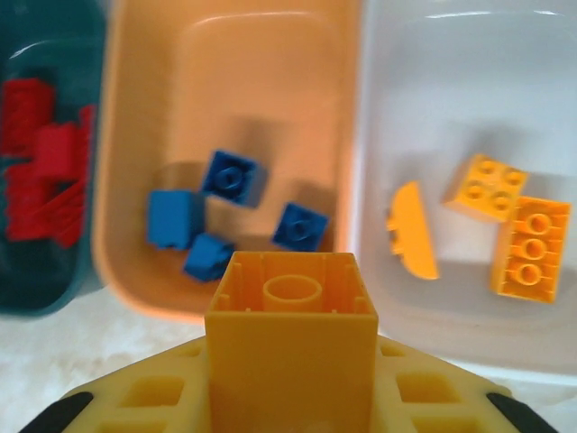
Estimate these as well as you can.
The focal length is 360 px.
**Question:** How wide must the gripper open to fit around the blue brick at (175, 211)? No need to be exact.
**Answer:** About 40 mm.

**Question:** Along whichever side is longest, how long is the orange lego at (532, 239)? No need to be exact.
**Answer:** About 63 mm.

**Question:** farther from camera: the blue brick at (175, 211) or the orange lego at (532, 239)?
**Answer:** The blue brick.

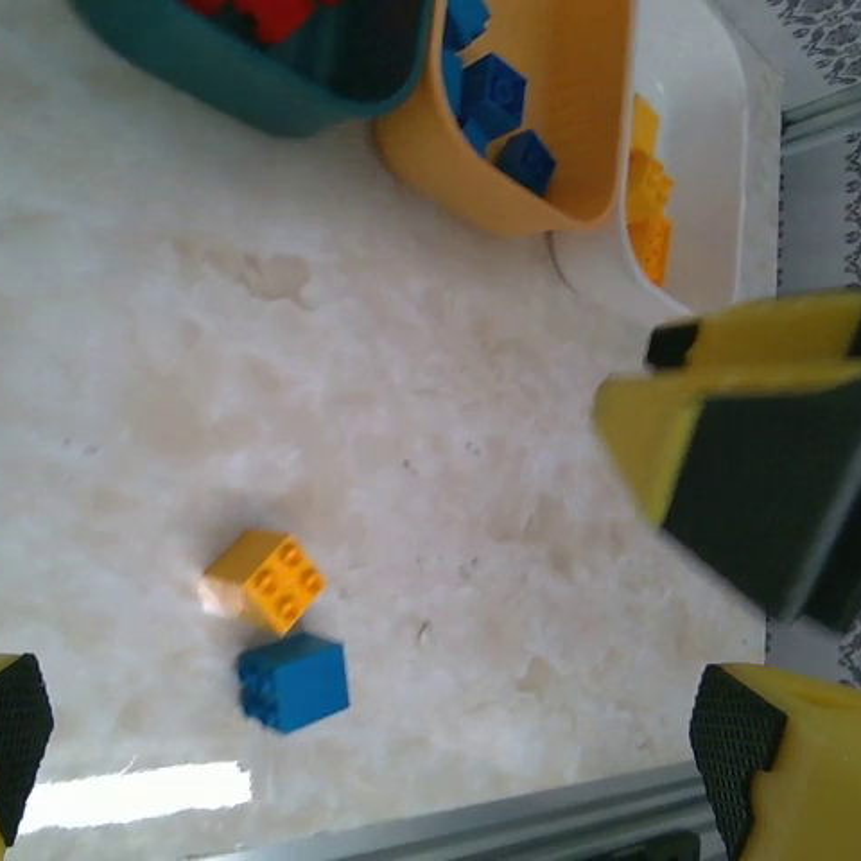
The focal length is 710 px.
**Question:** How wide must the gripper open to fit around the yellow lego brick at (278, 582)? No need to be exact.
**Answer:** About 46 mm.

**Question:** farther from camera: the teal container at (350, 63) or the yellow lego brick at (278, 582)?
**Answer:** The teal container.

